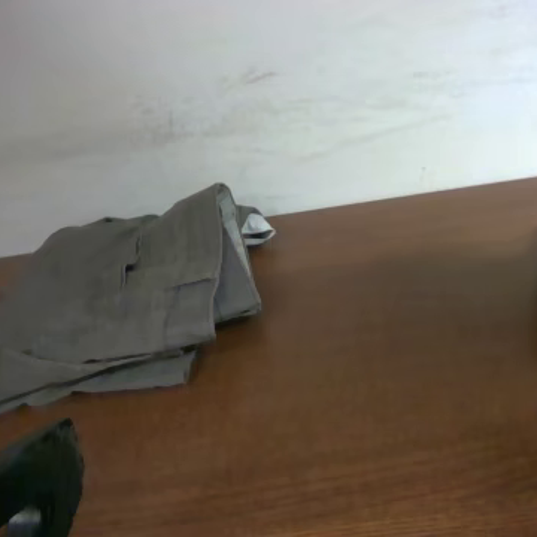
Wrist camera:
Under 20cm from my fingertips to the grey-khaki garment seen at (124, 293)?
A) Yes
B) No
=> B)
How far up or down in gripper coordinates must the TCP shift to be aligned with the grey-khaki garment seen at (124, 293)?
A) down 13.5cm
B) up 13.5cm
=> A)
